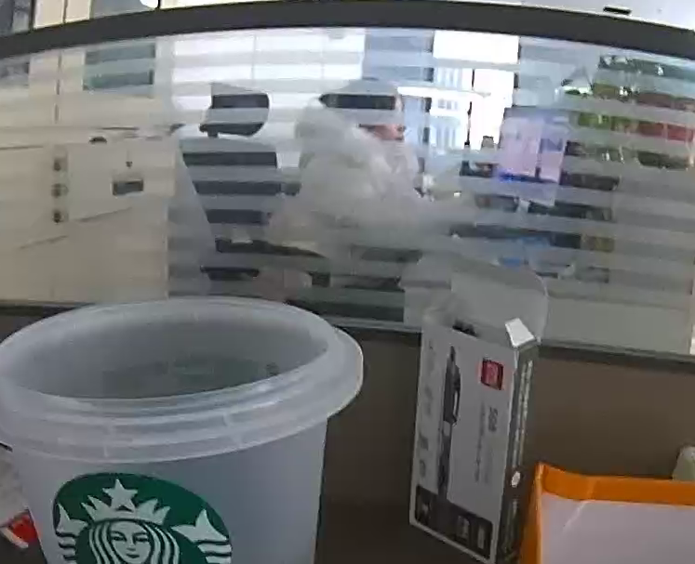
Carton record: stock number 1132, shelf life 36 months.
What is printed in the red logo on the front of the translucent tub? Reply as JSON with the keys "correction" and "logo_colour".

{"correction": "The logo on the tub is not red; it is green and white, showing a crowned figure with long hair.", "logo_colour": "green and white"}

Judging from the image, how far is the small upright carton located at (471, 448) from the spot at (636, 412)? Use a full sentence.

The estimated distance from the spot at (636, 412) to the small upright carton located at (471, 448) is 122 mm.

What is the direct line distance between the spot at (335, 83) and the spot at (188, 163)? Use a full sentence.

Measured point to point, the spot at (335, 83) and the spot at (188, 163) are 117 mm apart.

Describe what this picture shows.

A translucent tub with a round logo, an open-topped carton and an orange-edged object stand in front of a striped glass partition, with a person sitting in an office beyond it.

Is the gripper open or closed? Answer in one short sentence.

No gripper can be seen in the photo, so I can't tell.

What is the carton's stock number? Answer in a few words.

Stock number 1132

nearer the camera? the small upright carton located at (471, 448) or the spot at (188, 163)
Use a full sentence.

Of the small upright carton located at (471, 448) and the spot at (188, 163), the lower depth value goes to the small upright carton located at (471, 448).

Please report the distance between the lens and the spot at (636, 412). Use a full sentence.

Looking through the camera, the spot at (636, 412) is about 428 mm away.

